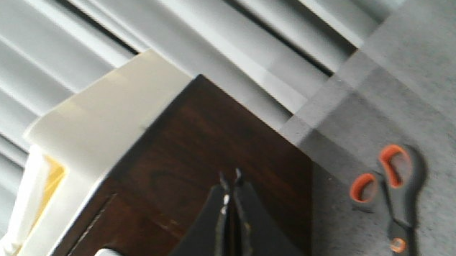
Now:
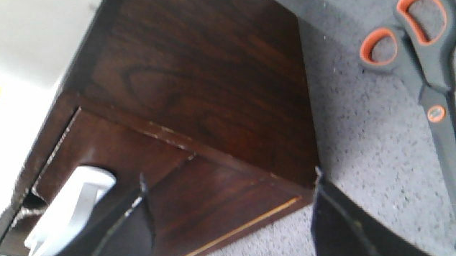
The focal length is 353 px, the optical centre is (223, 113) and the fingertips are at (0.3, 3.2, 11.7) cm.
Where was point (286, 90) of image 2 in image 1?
[287, 215]
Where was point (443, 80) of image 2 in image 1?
[405, 217]
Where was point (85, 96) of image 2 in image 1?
[121, 185]
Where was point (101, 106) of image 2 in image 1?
[130, 195]
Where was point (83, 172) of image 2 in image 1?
[103, 254]
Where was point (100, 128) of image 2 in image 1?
[125, 214]
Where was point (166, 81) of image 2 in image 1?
[183, 187]
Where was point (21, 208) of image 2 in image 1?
out of view
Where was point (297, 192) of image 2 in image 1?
out of view
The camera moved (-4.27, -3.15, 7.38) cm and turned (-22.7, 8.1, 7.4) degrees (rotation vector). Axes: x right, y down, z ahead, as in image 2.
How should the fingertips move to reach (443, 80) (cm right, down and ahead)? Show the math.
Same point in image 1: (405, 217)
Lens distortion: small
With the camera's turn undone = (405, 217) rotated by (22.7, -8.1, -7.4) degrees = (344, 53)
Parallax in x = 344 - 443 = -99 px
Pixels from centre = 344 - 223 = 121 px
Depth = (focal length × move right - pixels from centre × move ahead) / parallax = (353 × (-4.27) - 121 × 7.38) / (-99) = (-1507.31 - 892.98) / (-99) = -2400.29 / (-99) = 24.2 cm
Right of the camera ≈ 14.9 cm
Down from the camera ≈ -2.2 cm
Offset = (right, down, depth) - fingertips = (14.9, -2.2, 24.2) - (0.3, 3.2, 11.7) = (14.6, -5.4, 12.5) cm
Between the fingers? no
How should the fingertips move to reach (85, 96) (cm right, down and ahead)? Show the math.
Same point in image 1: (121, 185)
Lens distortion: small
With the camera's turn undone = (121, 185) rotated by (22.7, -8.1, -7.4) degrees = (67, 60)
Parallax in y = 60 - 96 = -36 px
Pixels from centre = 60 - 113 = -53 px
Depth = (focal length × move down - pixels from centre × move ahead) / parallax = (353 × (-3.15) - (-53) × 7.38) / (-36) = (-1111.95 - (-391.14)) / (-36) = -720.81 / (-36) = 20.0 cm
Right of the camera = (x - centre x) × depth / focal length = (85 - 223) × 20.0 / 353 = -7.8 cm
Down from the camera = (y - centre y) × depth / focal length = (96 - 113) × 20.0 / 353 = -1.0 cm
Offset = (right, down, depth) - fingertips = (-7.8, -1.0, 20.0) - (0.3, 3.2, 11.7) = (-8.1, -4.2, 8.3) cm
Between the fingers? no
